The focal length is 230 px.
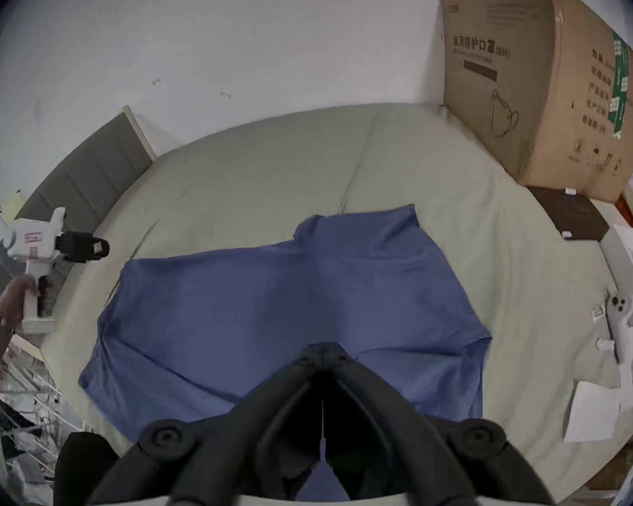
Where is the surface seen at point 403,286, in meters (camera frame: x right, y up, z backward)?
(0.110, -0.043, -0.268)

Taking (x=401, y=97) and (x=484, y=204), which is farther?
(x=401, y=97)

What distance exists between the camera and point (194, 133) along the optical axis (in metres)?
0.932

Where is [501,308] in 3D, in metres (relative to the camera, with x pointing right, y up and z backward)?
(0.238, -0.071, -0.220)

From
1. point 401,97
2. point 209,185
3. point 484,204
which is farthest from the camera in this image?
point 401,97

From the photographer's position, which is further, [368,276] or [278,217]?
[278,217]

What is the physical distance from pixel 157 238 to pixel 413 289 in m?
0.550

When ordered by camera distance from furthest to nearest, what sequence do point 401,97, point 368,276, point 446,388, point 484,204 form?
1. point 401,97
2. point 484,204
3. point 368,276
4. point 446,388

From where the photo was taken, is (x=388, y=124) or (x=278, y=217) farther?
(x=388, y=124)

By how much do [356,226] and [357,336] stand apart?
6.71 inches

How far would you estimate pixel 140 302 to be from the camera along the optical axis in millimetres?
341

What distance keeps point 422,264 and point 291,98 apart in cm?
87.1

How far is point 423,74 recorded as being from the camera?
635mm

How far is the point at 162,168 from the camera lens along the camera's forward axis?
2.692 feet

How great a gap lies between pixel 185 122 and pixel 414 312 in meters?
1.239

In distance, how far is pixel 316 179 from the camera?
0.456 metres

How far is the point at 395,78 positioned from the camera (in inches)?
26.62

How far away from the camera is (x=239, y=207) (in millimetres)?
449

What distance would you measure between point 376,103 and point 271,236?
75.6cm

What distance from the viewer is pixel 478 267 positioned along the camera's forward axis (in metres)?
0.263

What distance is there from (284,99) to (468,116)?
70.9 centimetres

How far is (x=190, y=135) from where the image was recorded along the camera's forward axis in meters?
0.943

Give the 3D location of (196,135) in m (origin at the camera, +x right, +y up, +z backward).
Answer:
(-0.613, 0.600, -0.942)
